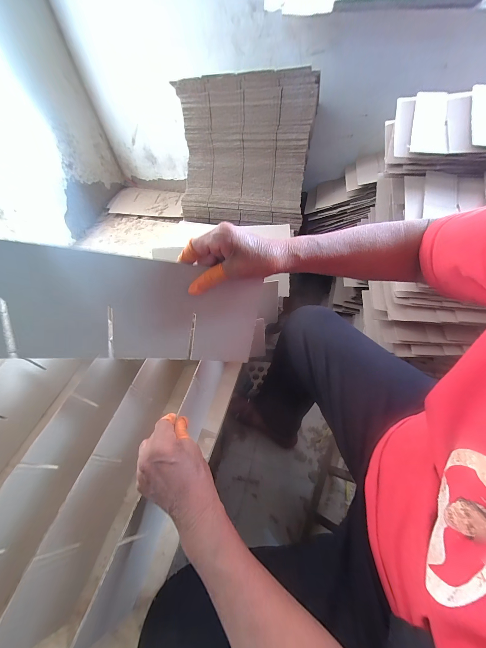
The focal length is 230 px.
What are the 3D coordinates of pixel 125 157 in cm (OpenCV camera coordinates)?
(-45.3, -64.0, 88.3)

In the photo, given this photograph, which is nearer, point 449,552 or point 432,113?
point 449,552

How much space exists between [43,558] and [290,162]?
93.0cm

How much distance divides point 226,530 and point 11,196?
914mm

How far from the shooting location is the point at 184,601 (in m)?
0.311

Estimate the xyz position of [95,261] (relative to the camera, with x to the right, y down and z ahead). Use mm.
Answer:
(-158, -67, 246)

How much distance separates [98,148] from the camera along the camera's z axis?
2.628ft

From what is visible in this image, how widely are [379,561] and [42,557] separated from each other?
360 mm

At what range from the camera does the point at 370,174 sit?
0.615m

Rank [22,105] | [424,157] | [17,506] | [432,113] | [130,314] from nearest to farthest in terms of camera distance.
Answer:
[130,314], [17,506], [424,157], [432,113], [22,105]

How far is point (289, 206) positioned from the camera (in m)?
0.687

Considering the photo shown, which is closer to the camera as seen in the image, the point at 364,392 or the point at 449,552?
the point at 449,552

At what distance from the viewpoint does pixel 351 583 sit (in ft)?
0.811

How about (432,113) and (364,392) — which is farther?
(432,113)

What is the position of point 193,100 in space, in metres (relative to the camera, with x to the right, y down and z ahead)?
(-0.132, -0.598, 0.614)

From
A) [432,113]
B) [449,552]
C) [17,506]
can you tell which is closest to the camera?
[449,552]

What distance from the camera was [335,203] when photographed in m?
0.697

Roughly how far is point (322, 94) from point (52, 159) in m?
0.793

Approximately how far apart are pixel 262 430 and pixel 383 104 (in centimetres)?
98.4

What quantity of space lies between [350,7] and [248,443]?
3.380ft

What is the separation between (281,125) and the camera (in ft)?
2.050

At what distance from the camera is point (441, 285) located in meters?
0.282

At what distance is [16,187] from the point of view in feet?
2.070
